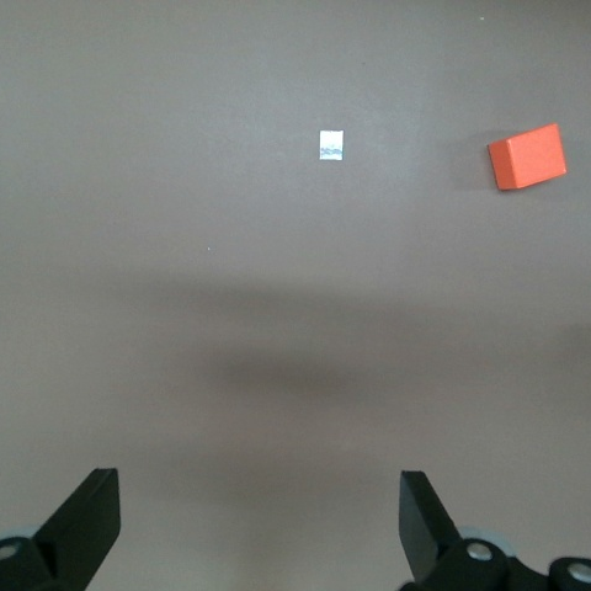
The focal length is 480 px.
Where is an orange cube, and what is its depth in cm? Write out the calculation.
Location: (527, 155)
Endpoints: (520, 133), (536, 183)
Apparent size = √((536 − 520)² + (183 − 133)²) = 52 px
Physical size ≈ 5.1 cm
Depth = focal length × physical size / apparent size = 480 × 5.1 / 52 = 47.1 cm
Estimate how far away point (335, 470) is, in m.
0.580
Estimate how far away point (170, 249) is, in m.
0.529
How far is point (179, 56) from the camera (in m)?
0.483
